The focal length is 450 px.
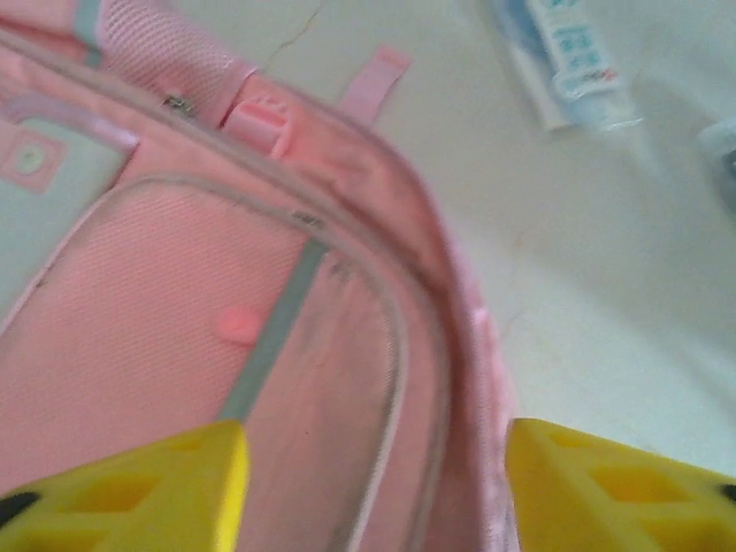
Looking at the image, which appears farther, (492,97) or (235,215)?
(492,97)

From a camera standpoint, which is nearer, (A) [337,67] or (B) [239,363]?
(B) [239,363]

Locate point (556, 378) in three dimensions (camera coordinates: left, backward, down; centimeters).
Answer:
(-11.2, -27.0, 6.3)

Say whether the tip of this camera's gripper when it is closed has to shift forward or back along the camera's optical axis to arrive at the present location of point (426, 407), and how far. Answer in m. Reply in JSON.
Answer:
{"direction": "forward", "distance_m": 0.089}

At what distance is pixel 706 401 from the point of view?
0.277 meters

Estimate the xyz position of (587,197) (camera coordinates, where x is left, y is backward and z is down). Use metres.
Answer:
(-0.150, -0.309, -0.052)

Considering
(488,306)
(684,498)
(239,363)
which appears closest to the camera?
(684,498)

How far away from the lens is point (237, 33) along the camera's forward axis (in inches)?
12.28

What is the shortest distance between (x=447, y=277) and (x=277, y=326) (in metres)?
0.078

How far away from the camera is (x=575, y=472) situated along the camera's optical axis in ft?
0.223

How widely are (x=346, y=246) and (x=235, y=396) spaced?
80 mm

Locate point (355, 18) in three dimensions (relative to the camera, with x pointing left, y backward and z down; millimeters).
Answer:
(10, -329, -186)

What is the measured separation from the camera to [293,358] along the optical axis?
183mm

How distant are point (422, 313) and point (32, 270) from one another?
0.561 ft

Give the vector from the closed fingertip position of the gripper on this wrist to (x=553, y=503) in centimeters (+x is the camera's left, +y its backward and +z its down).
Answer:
(-2.8, 2.3, 0.2)

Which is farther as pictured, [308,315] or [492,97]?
[492,97]

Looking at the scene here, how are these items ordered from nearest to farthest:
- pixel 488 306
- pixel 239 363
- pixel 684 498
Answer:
pixel 684 498, pixel 239 363, pixel 488 306

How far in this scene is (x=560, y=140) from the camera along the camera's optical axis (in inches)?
12.60

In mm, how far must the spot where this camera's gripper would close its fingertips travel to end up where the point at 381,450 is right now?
87

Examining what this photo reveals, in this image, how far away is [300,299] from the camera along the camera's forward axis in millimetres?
193

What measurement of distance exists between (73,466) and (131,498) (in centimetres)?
12.6

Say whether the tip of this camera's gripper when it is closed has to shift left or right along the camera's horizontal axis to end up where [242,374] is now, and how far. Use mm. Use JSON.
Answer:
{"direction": "left", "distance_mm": 53}

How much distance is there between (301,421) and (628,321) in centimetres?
22.3

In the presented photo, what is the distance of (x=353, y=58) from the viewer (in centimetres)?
31.8

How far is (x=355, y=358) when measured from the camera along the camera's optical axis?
18.4cm

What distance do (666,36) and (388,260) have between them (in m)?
0.337

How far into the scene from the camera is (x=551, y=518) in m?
0.072
